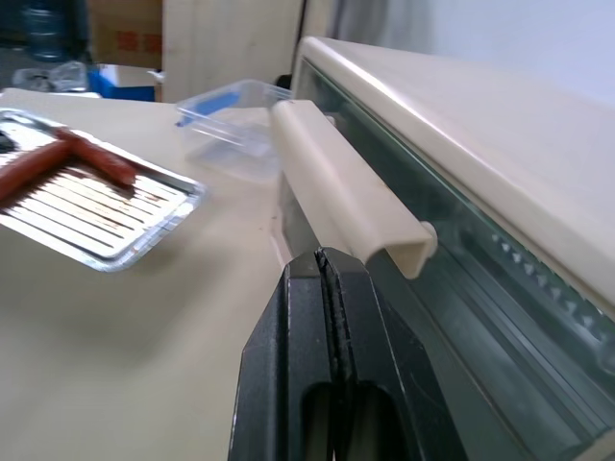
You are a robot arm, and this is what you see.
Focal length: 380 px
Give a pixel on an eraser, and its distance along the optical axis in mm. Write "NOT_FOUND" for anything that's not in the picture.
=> NOT_FOUND
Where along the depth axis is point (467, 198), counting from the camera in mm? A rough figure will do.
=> approximately 132 mm
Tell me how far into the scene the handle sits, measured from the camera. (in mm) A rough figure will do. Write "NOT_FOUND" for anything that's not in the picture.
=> approximately 136 mm
